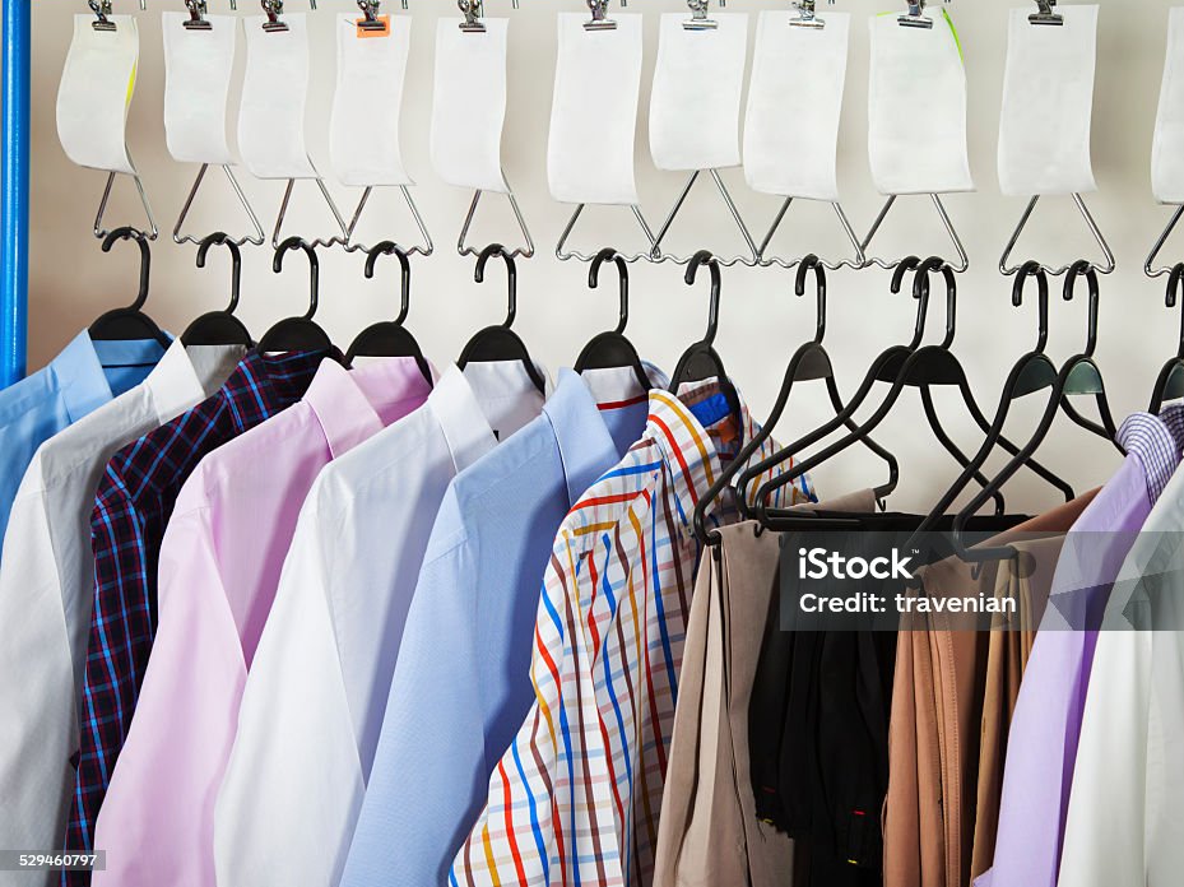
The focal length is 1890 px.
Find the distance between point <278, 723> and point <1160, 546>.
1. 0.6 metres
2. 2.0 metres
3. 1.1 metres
1.
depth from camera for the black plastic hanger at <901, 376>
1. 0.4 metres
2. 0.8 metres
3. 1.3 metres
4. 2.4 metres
3.
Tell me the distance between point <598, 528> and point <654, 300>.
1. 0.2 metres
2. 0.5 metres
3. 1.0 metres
2.
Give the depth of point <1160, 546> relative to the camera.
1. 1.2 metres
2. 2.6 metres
1.
